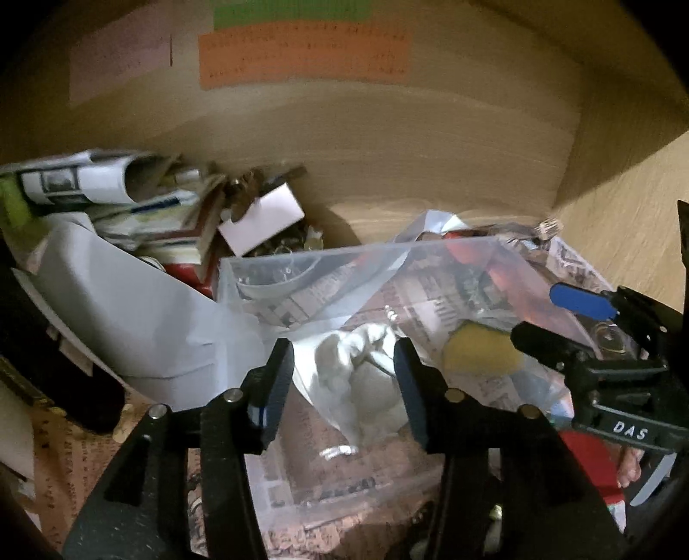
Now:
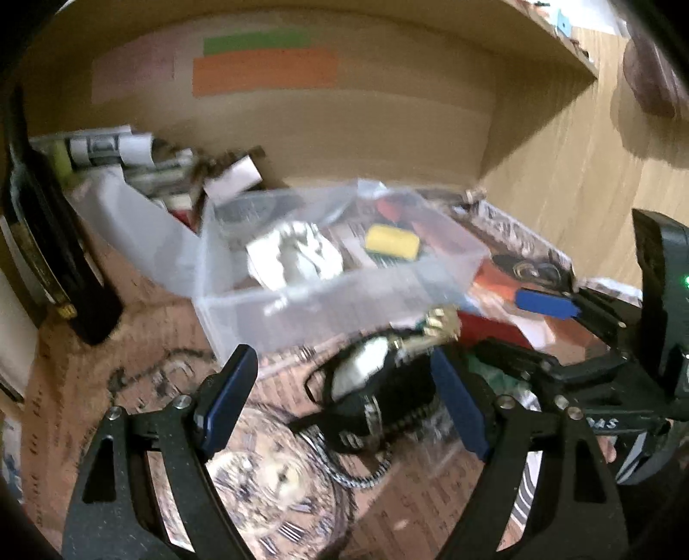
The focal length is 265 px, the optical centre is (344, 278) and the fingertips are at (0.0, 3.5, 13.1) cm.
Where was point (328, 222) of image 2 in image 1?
[391, 271]
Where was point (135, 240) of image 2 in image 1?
[122, 317]
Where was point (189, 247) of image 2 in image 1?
[202, 316]
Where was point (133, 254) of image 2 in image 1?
[123, 335]
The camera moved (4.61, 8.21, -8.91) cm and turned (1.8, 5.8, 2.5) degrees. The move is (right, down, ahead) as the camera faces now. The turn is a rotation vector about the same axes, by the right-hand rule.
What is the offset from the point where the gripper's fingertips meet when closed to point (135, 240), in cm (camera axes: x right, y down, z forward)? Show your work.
Same point in image 1: (122, 317)
Lens distortion: too large to triangulate
Depth ≈ 21.4 cm
Right of the camera ≈ -22.3 cm
Down from the camera ≈ -4.0 cm
Offset = (right, down, depth) - fingertips = (-22.3, -4.0, 21.4) - (0.0, 3.5, 13.1) = (-22.3, -7.5, 8.3) cm
Would closing now pinch that exact spot? no
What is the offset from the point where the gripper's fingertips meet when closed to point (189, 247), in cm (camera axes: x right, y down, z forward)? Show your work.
Same point in image 1: (202, 316)
Lens distortion: too large to triangulate
Depth ≈ 27.6 cm
Right of the camera ≈ -18.5 cm
Down from the camera ≈ -3.8 cm
Offset = (right, down, depth) - fingertips = (-18.5, -3.8, 27.6) - (0.0, 3.5, 13.1) = (-18.5, -7.3, 14.5) cm
Would closing now pinch that exact spot? no
